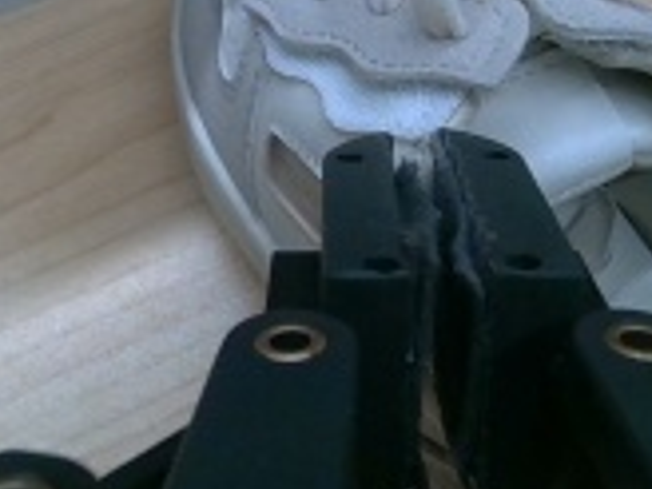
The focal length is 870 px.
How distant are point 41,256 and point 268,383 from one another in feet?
0.401

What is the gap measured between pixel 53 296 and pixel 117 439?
0.106ft

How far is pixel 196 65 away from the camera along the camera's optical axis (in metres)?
0.165

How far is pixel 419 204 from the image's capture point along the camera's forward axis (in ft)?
0.354

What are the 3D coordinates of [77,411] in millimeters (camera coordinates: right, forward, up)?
(-47, 166, -31)

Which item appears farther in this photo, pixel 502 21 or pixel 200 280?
pixel 200 280

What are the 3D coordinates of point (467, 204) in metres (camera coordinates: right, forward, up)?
(0.015, 0.090, 0.004)

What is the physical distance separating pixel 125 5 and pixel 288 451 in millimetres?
168

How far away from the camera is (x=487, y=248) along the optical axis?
0.082 meters

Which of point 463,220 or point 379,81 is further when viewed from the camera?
point 379,81

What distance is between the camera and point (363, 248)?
85mm

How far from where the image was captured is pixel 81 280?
17.7 cm

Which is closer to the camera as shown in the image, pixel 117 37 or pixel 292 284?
pixel 292 284

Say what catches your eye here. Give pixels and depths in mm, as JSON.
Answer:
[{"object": "shoe", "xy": [483, 9], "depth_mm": 140}]

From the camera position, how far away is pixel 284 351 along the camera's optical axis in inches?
2.98

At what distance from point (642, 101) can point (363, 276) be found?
82 millimetres

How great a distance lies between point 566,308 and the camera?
0.259 ft

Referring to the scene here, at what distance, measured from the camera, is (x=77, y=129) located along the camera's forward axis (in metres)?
0.192
